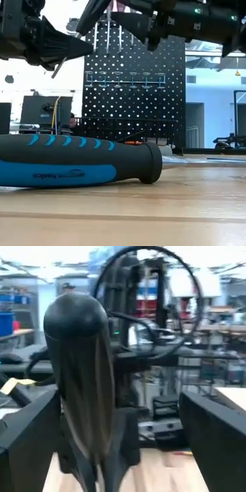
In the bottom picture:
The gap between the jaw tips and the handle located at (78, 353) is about 3.0 cm.
